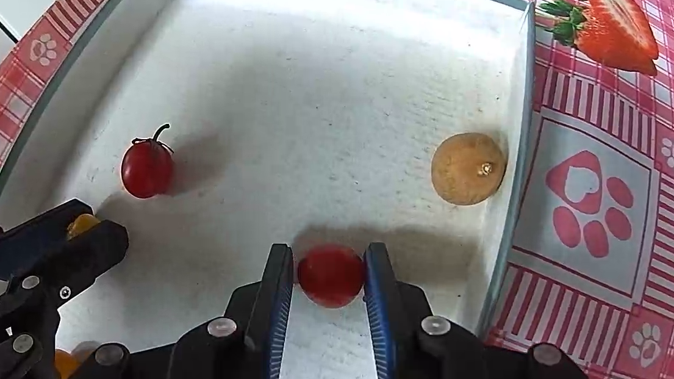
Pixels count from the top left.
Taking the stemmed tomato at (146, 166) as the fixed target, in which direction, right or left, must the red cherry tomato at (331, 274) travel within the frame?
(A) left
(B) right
(A)
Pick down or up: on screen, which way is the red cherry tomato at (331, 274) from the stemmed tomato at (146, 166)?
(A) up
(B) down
(B)
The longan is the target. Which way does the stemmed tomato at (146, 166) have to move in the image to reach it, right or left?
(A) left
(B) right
(B)
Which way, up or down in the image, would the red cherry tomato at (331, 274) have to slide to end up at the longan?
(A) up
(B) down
(A)
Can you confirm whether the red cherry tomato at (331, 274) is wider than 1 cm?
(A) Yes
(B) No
(A)
